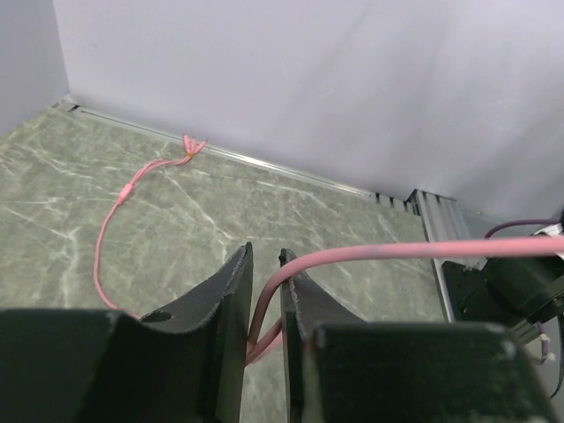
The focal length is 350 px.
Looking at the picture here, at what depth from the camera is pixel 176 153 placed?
0.599m

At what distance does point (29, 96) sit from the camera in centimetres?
56.4

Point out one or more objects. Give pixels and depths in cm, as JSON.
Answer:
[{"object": "plug", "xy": [189, 146], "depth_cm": 61.2}]

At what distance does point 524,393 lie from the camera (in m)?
0.033

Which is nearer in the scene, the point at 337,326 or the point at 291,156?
the point at 337,326

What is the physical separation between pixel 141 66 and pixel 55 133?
18.5 centimetres

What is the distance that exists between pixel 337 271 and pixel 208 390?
0.442 metres

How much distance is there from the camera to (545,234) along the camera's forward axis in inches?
15.43

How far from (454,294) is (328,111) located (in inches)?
14.45

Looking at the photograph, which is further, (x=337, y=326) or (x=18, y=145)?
(x=18, y=145)

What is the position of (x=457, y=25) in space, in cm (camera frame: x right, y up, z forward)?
(26.4, 28.2, 51.0)

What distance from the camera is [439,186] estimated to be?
0.699m

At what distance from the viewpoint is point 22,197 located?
0.450m

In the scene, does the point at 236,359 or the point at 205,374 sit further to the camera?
the point at 236,359

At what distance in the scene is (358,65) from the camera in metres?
0.564

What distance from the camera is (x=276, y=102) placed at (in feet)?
2.044

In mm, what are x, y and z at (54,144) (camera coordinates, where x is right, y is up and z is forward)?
(-358, 110, 539)

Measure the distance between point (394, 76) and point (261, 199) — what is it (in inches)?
11.82
